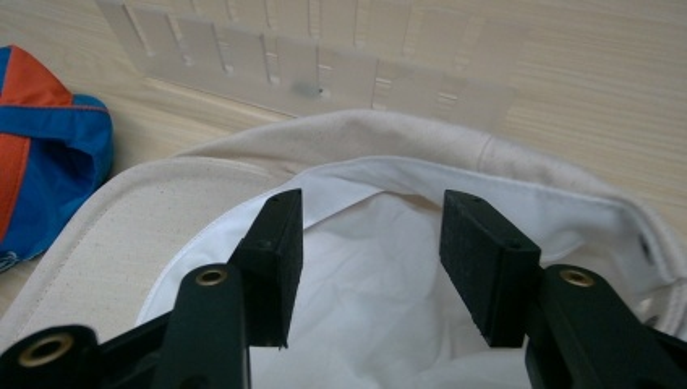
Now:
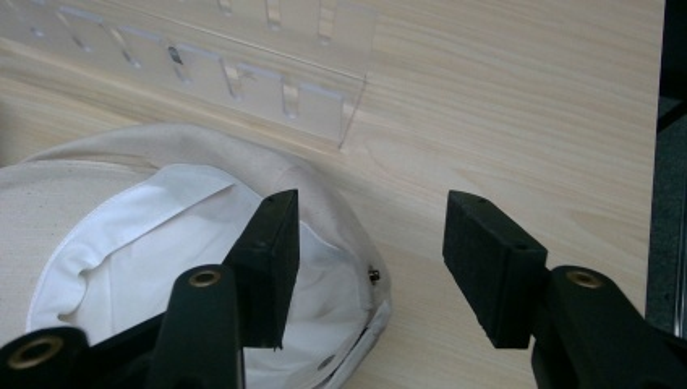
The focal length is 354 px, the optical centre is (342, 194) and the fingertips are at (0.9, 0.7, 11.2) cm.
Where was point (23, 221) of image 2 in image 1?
[149, 223]
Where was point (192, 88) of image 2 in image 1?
[329, 103]
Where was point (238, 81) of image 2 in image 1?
[389, 87]
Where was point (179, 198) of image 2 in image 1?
[314, 208]
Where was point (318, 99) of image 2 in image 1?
[477, 102]
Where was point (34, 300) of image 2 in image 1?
[142, 315]
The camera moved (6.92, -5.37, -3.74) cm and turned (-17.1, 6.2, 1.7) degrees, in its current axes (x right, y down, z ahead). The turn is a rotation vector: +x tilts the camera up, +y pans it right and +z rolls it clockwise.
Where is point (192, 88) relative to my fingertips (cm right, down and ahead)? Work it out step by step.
Same point in image 1: (329, 103)
Lens distortion: small
Corrected for the turn = (329, 103) rotated by (17.1, -6.2, -1.7) degrees = (281, -24)
Parallax in y = -24 - 88 = -112 px
Pixels from centre = -24 - 194 = -218 px
Depth = (focal length * move down - pixels from centre * move ahead) / parallax = (354 * (-5.37) - (-218) * (-3.74)) / (-112) = (-1900.98 - 815.32) / (-112) = -2716.3 / (-112) = 24.3 cm
Right of the camera ~ -10.5 cm
Down from the camera ~ -7.3 cm
Offset = (right, down, depth) - fingertips = (-10.5, -7.3, 24.3) - (0.9, 0.7, 11.2) = (-11.4, -8.0, 13.1) cm
If I closed now, would that point be between the fingertips? no
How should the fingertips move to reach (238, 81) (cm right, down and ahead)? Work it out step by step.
Same point in image 1: (389, 87)
Lens distortion: small
Corrected for the turn = (389, 87) rotated by (17.1, -6.2, -1.7) degrees = (349, -43)
Parallax in y = -43 - 81 = -124 px
Pixels from centre = -43 - 194 = -237 px
Depth = (focal length * move down - pixels from centre * move ahead) / parallax = (354 * (-5.37) - (-237) * (-3.74)) / (-124) = (-1900.98 - 886.38) / (-124) = -2787.36 / (-124) = 22.5 cm
Right of the camera = (x - centre x) * depth / focal length = (238 - 342) * 22.5 / 354 = -6.6 cm
Down from the camera = (y - centre y) * depth / focal length = (81 - 194) * 22.5 / 354 = -7.2 cm
Offset = (right, down, depth) - fingertips = (-6.6, -7.2, 22.5) - (0.9, 0.7, 11.2) = (-7.5, -7.9, 11.3) cm
If I closed now, would that point be between the fingertips? no
